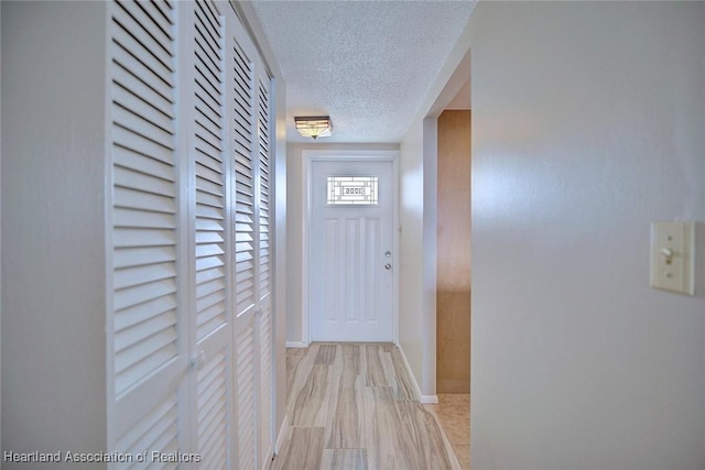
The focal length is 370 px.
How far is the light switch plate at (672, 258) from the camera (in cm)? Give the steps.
Opposite edges: (673, 221), (673, 292)
True size ≈ 11.3 cm
Apparent size = 292 - 221 = 71 px
Distance from the camera = focal length * true size / apparent size = 370 * 11.3 / 71 = 58.9 cm
